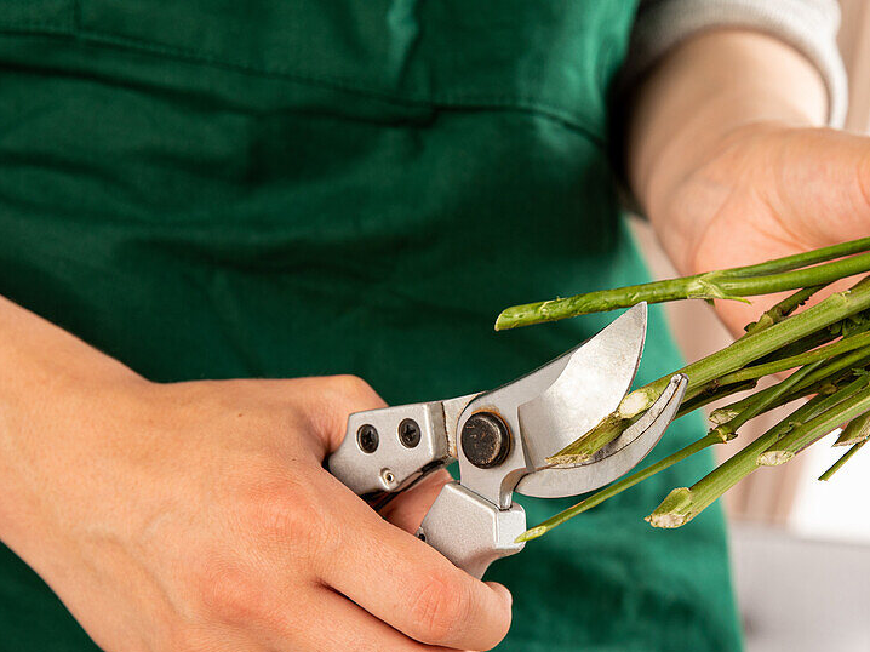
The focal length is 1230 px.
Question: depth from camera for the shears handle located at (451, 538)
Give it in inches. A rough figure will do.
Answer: Somewhere near 16 inches.

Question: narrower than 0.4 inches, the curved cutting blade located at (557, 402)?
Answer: No.

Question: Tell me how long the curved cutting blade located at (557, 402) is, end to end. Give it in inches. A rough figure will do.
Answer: I'd put the curved cutting blade located at (557, 402) at 3 inches.

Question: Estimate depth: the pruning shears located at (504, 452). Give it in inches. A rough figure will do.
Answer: Close to 16 inches.

